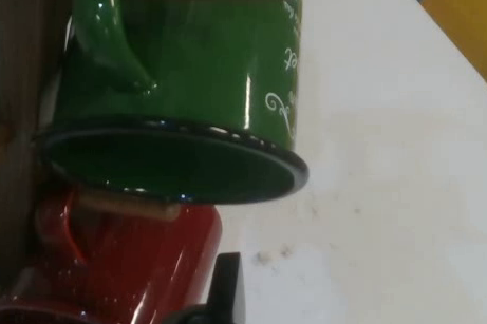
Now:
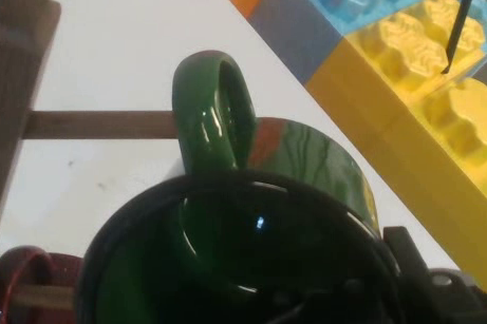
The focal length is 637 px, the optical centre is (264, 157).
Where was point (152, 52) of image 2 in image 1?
out of view
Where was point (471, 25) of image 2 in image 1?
out of view
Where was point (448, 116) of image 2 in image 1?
out of view
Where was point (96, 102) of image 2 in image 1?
hidden
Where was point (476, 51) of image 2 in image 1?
out of view
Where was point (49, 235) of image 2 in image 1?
hidden
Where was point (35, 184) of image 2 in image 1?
hidden
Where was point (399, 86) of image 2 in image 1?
out of view
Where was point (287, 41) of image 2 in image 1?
out of view
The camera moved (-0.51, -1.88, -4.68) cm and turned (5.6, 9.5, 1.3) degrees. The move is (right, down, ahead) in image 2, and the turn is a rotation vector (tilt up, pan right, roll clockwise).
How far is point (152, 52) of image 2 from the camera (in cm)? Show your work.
In image 1: out of view, so can't triangulate
Estimated depth: about 63.1 cm
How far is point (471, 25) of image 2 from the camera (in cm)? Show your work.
In image 1: out of view, so can't triangulate
Estimated depth: about 110.5 cm
